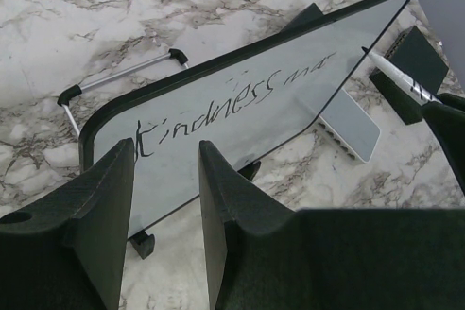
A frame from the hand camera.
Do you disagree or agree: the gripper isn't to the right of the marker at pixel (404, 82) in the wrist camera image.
Agree.

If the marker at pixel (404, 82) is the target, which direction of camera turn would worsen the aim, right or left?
Left.

